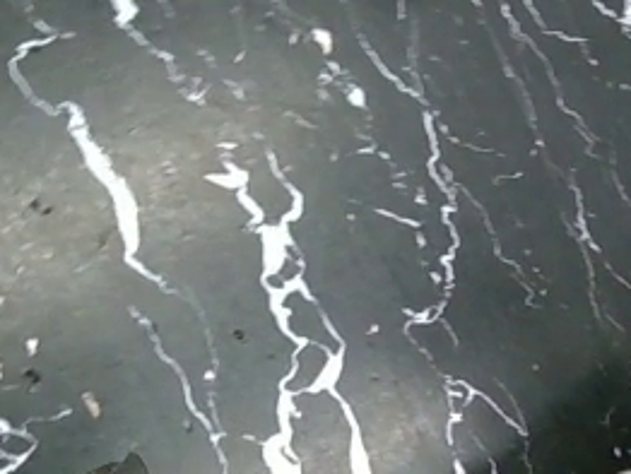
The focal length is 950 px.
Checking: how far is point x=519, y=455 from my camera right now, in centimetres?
34.2 cm

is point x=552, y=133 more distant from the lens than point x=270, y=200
yes

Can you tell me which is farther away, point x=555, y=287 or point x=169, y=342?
point x=555, y=287

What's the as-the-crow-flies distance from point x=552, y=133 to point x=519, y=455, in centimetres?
12.8 cm

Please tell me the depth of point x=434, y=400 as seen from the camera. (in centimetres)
33.1 cm

